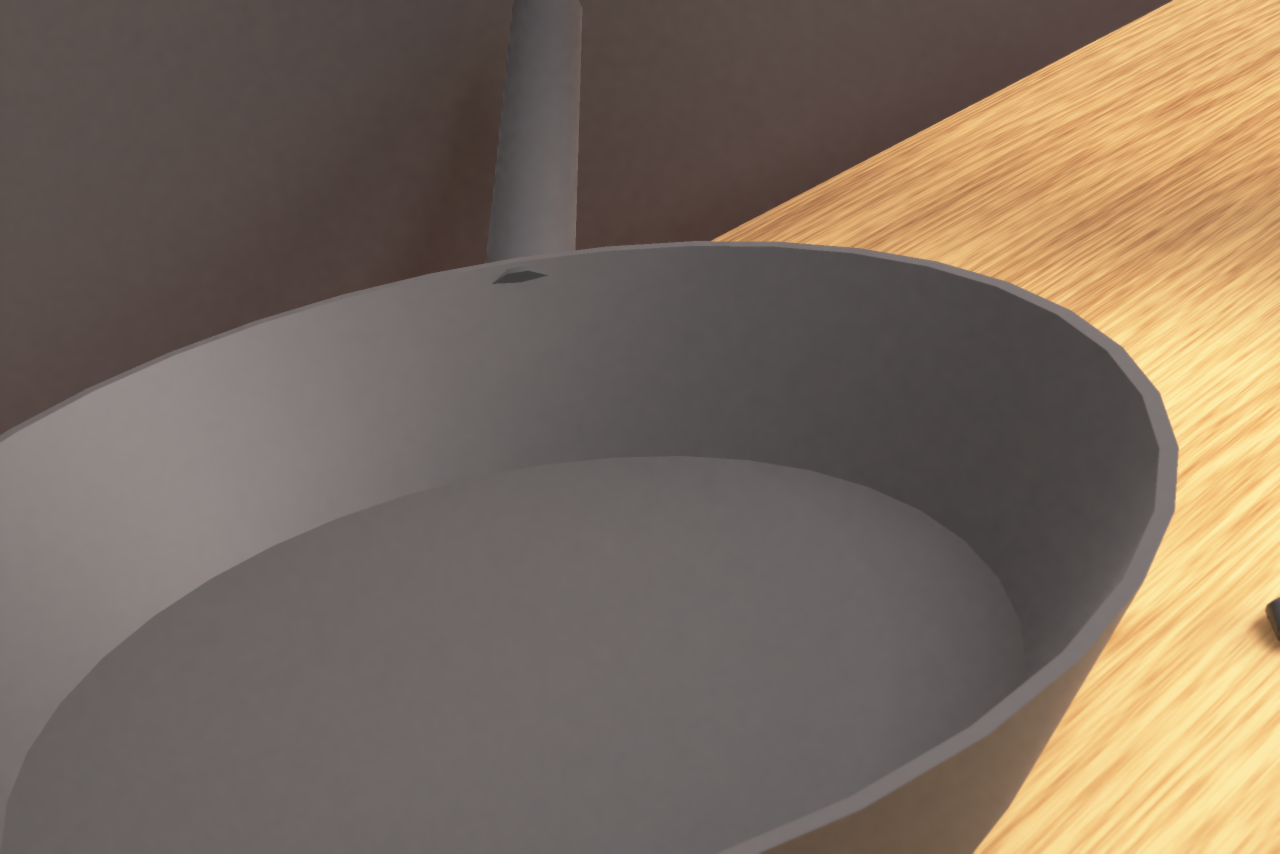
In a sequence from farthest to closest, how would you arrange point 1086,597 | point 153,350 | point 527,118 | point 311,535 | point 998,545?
point 153,350
point 527,118
point 311,535
point 998,545
point 1086,597

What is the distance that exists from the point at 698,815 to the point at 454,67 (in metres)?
0.347

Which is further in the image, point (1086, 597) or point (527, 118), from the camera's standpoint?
point (527, 118)

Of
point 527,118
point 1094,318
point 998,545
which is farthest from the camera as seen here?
point 527,118

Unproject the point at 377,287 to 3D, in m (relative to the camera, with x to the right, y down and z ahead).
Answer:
(-0.061, -0.032, 0.435)

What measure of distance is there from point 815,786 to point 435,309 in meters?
0.173

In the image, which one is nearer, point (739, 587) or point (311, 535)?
point (739, 587)

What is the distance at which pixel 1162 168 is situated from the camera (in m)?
0.553

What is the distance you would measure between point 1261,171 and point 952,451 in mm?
213

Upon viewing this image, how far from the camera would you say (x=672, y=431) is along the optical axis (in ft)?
1.388

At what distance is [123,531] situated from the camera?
0.397 meters

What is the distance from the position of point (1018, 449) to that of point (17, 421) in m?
0.285

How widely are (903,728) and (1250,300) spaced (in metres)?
0.195

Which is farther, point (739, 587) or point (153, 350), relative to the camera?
point (153, 350)

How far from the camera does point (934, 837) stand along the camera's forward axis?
25.6 centimetres

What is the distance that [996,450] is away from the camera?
1.192 ft

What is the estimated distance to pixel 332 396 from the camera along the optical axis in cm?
42.7

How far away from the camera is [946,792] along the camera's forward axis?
0.245 meters

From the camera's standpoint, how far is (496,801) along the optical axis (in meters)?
0.314

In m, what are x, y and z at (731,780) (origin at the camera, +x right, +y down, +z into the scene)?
(0.015, 0.058, 0.308)

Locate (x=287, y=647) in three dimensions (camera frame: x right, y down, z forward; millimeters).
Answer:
(-70, 44, 373)

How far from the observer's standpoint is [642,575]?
1.232 ft

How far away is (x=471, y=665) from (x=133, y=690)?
0.226 feet
